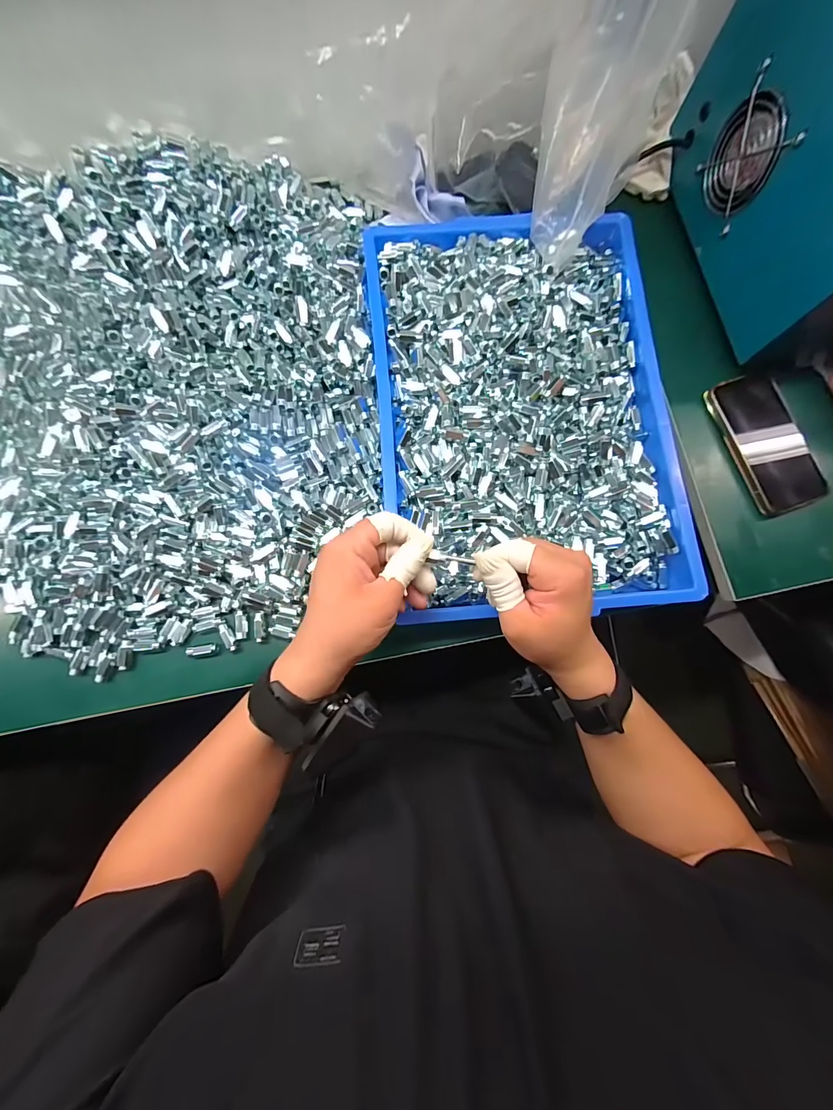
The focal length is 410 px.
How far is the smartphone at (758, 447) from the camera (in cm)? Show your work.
Edge pixels: (734, 378), (798, 509)
Real span parallel to the image plane ≈ 15.6 cm
Span in pixels = sqrt((798 - 734)^2 + (509 - 378)^2) = 146 px
Distance from the camera = focal length * real span / span in pixels = 410 * 15.6 / 146 = 43.8 cm
